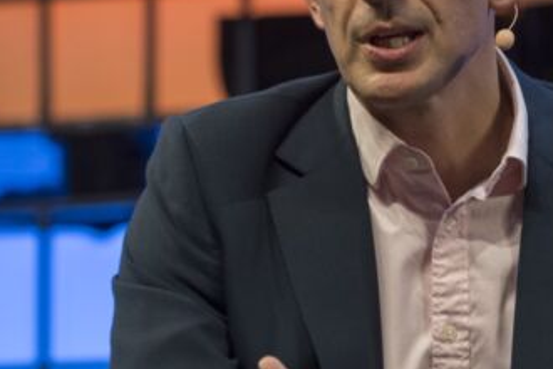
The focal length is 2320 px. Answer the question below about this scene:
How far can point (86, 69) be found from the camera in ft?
40.4

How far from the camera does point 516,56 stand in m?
10.9

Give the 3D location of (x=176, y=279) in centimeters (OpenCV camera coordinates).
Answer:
(-11, 10, 258)

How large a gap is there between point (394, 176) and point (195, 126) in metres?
0.24

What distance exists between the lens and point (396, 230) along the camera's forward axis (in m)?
2.61

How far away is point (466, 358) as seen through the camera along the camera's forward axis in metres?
2.55

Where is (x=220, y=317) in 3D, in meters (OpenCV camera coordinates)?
(-0.06, 0.15, 2.56)

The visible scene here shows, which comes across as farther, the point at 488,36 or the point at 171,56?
the point at 171,56

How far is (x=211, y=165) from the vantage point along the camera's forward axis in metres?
2.65

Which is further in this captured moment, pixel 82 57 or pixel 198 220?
pixel 82 57

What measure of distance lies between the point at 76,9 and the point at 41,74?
40 cm

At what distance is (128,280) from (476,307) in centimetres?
39

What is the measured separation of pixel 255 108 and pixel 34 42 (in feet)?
32.1

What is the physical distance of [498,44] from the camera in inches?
108

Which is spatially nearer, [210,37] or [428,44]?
[428,44]

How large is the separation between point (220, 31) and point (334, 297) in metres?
9.45

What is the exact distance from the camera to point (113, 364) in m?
2.55

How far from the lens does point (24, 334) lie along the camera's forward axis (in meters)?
12.2

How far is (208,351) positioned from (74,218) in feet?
31.3

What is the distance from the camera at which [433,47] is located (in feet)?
8.30

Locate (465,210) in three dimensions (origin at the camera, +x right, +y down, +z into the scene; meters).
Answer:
(0.21, 0.03, 2.60)
